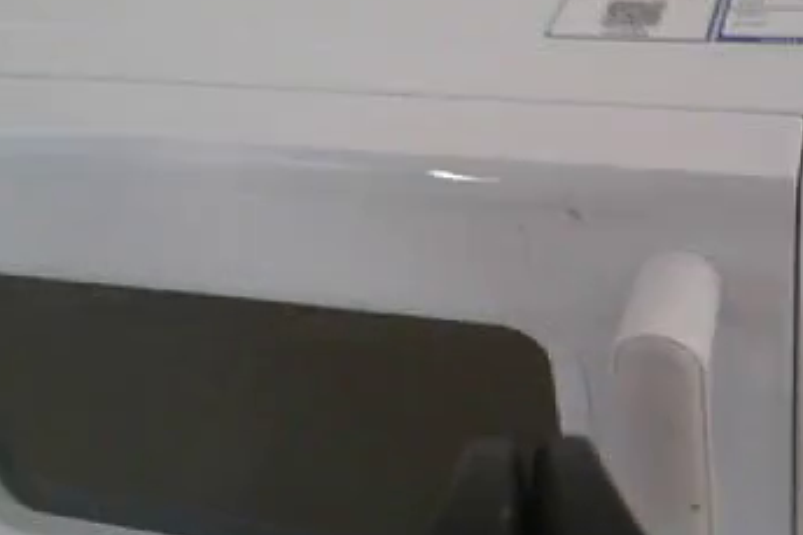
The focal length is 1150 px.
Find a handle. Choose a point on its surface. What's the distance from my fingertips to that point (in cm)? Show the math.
Where the fingertips would meet: pixel (526, 518), depth: about 12.0 cm
Handle: pixel (659, 405), depth: about 25.5 cm
Ahead = object depth - fingertip depth = 25.5 - 12.0 = 13.5 cm
Right of the fingertips: about 2.9 cm
Down from the fingertips: about 1.1 cm
Total distance = sqrt(ahead^2 + right^2 + down^2) = sqrt(13.5^2 + 2.9^2 + 1.1^2) = 13.9 cm
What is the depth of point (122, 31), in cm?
36.2
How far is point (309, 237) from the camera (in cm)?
30.4
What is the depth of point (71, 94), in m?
0.331
